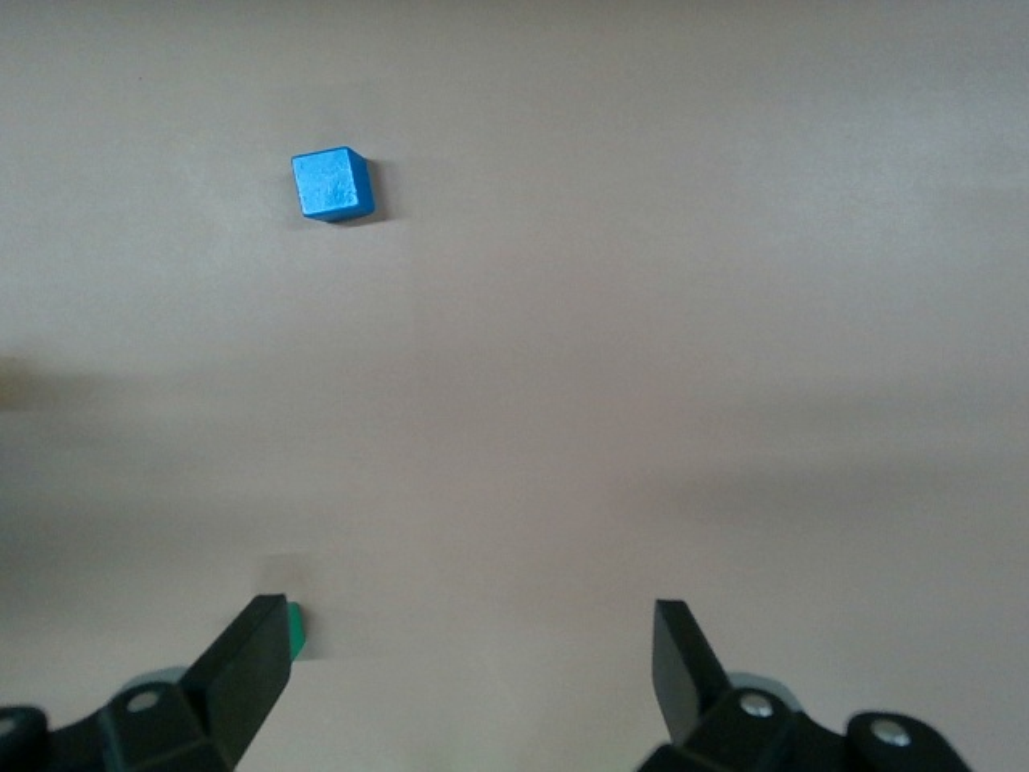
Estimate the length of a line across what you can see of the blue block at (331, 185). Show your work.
True span ≈ 6.4 cm
Endpoints: (298, 192), (371, 178)
Span in pixels = sqrt((371 - 298)^2 + (192 - 178)^2) = 74 px
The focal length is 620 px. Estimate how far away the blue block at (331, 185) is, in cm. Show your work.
Distance = focal length * true span / span in pixels = 620 * 6.4 / 74 = 53.6 cm
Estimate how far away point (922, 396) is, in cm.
56.9
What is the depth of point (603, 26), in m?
0.520
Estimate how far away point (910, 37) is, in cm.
51.3
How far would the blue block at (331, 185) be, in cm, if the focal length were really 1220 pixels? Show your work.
Distance = focal length * true span / span in pixels = 1220 * 6.4 / 74 = 105.5 cm
